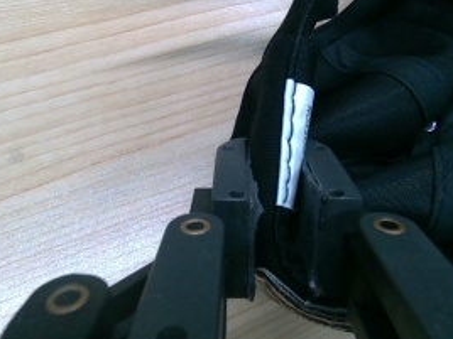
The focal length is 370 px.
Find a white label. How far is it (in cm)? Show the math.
Position in the image: (298, 93)
Edge pixels: (290, 208), (300, 84)
Apparent size = √((300 - 290)² + (208 - 84)²) = 124 px
True size ≈ 3.1 cm
Distance = focal length × true size / apparent size = 370 × 3.1 / 124 = 9.2 cm
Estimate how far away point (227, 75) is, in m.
0.171
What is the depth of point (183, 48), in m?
0.175
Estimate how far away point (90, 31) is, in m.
0.174
